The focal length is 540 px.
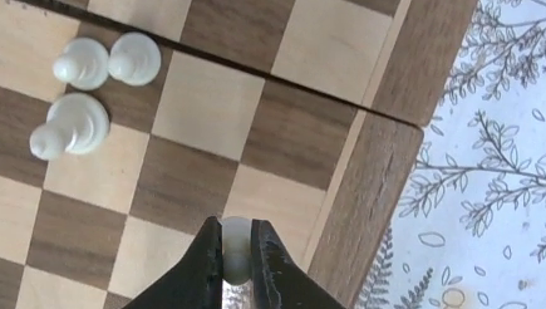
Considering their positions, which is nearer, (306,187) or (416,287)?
(306,187)

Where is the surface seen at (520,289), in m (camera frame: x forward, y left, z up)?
(0.221, -0.099, -0.054)

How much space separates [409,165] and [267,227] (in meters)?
0.07

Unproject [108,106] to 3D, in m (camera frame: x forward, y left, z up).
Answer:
(0.176, 0.054, 0.016)

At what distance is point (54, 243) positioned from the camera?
0.18 meters

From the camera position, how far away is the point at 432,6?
173 mm

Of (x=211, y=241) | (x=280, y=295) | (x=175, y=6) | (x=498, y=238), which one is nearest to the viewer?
(x=280, y=295)

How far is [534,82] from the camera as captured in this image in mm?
205

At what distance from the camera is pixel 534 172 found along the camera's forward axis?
0.21 m

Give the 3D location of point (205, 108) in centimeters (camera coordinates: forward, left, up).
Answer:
(17.6, 2.2, 1.5)

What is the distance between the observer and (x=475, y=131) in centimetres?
20.8

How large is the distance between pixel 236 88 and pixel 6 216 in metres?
0.09

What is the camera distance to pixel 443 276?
0.22m

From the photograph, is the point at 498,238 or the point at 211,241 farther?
the point at 498,238

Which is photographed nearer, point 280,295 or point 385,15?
point 280,295

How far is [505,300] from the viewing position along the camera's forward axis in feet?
0.73

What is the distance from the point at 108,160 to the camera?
179 mm

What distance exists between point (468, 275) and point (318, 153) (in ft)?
0.29

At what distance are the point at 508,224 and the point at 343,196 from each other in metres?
0.08

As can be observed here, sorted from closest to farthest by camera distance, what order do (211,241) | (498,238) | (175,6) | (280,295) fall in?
(280,295)
(211,241)
(175,6)
(498,238)

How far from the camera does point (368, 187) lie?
0.602 ft

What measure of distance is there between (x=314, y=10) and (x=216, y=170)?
0.197 ft

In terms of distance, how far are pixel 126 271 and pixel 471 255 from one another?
0.13m
